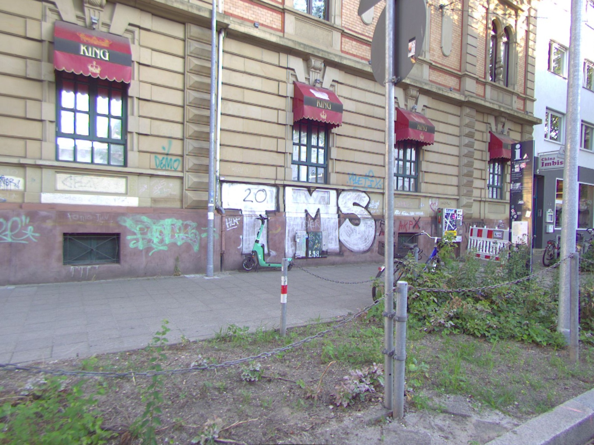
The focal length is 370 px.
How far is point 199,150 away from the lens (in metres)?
7.48

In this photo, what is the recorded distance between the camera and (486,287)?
5050 mm

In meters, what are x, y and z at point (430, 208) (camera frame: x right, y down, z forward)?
(4.25, -0.42, 11.72)

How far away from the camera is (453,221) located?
461 inches

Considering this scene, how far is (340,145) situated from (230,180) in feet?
10.6

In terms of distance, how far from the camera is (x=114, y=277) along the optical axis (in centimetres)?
654

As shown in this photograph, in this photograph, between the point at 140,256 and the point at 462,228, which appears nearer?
the point at 140,256

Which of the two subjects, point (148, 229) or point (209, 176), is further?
point (209, 176)

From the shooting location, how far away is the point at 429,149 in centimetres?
1170

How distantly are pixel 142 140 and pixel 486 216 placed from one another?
11.6 meters

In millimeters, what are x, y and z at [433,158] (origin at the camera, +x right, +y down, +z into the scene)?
(4387, -1964, 11760)

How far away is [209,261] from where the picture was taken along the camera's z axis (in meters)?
7.61

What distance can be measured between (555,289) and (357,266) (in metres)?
5.12

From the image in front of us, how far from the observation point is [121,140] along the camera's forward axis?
22.7 ft

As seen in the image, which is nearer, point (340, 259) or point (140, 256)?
point (140, 256)

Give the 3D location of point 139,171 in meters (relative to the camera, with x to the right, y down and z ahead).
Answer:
(-3.03, -0.93, 7.00)

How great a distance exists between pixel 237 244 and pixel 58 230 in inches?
132

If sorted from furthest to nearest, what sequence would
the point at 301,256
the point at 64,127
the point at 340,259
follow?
the point at 340,259 > the point at 301,256 > the point at 64,127

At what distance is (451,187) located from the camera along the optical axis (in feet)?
40.1

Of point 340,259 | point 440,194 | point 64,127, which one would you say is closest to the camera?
point 64,127

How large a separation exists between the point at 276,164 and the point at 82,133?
3.95 metres

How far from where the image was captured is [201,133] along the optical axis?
7.51m

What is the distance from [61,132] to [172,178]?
2019 millimetres
